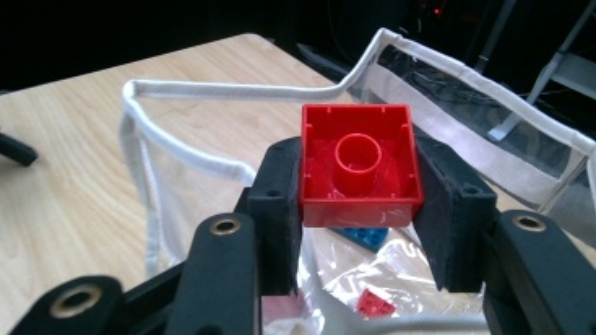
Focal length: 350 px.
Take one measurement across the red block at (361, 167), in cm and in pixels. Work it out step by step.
Actual span ≈ 3.7 cm
Edges: (361, 104), (361, 226)
Span in pixels = 226 − 104 = 122 px
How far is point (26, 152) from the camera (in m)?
0.379
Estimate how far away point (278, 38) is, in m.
1.748
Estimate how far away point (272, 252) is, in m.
0.074
